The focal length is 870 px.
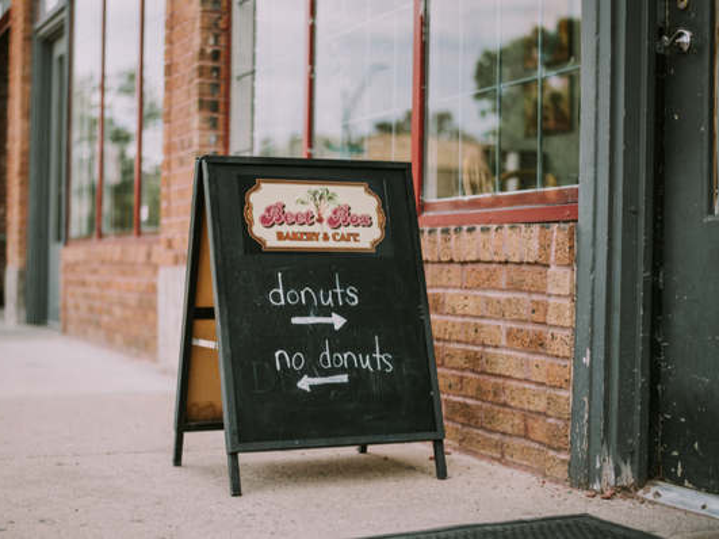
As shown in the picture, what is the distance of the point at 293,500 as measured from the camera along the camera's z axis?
10.1 feet

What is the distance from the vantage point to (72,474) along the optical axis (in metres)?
3.41

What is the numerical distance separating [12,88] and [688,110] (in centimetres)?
987

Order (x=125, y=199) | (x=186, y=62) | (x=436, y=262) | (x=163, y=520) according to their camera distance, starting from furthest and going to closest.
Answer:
(x=125, y=199) → (x=186, y=62) → (x=436, y=262) → (x=163, y=520)

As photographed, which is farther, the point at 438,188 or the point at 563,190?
the point at 438,188

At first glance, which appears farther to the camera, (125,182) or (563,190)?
(125,182)

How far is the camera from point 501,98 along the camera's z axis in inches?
155

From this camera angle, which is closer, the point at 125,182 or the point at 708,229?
the point at 708,229

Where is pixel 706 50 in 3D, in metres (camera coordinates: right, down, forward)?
(1.21, -0.76, 3.05)

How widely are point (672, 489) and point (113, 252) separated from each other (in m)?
5.92

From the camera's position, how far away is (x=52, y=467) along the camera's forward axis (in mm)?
3515

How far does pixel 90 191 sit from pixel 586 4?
22.5ft

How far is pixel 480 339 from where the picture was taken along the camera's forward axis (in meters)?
3.75

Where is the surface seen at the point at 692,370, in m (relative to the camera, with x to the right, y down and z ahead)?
(1.16, 0.35, 3.04)

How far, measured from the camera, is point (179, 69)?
21.5 ft

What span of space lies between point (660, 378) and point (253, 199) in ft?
5.36

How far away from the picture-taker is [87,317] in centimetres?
873

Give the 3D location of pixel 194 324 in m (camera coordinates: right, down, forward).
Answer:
(-0.67, 0.22, 3.54)

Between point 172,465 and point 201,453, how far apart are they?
0.26m

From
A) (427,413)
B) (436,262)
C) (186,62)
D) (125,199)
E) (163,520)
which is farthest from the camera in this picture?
(125,199)

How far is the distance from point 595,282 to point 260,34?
3.61 m

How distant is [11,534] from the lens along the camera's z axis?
104 inches

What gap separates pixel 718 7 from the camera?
3.04 m
